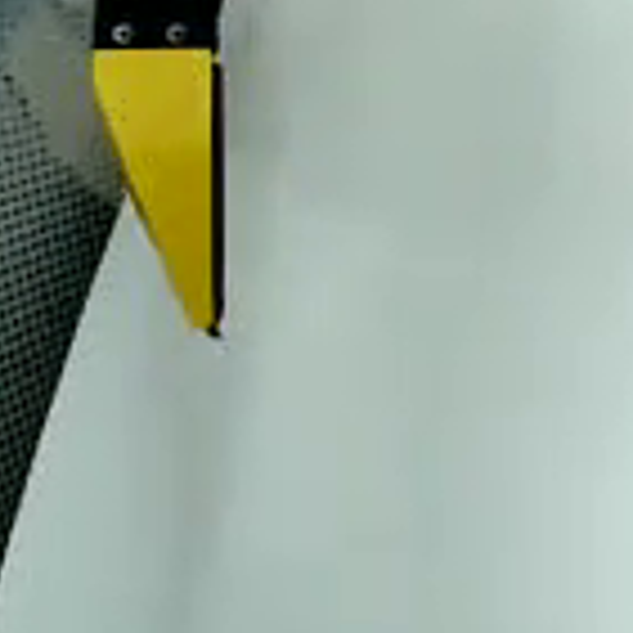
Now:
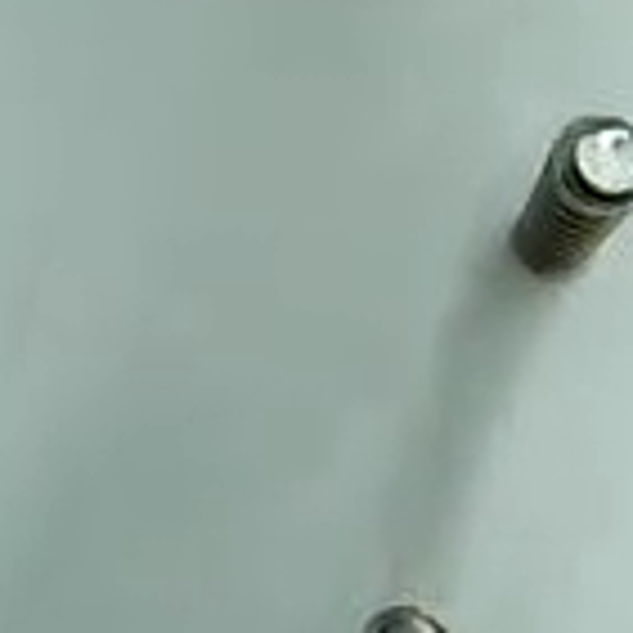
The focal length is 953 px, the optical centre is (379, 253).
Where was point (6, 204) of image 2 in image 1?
[425, 417]
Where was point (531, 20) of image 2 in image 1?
out of view
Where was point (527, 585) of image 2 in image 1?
out of view
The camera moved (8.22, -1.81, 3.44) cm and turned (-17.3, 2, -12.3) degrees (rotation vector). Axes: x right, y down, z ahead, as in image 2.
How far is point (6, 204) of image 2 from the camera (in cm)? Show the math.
In image 1: (425, 417)
Lens distortion: too large to triangulate
Depth ~ 19.4 cm
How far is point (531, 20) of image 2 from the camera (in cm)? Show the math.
In image 1: out of view, so can't triangulate
Depth ~ 19.9 cm
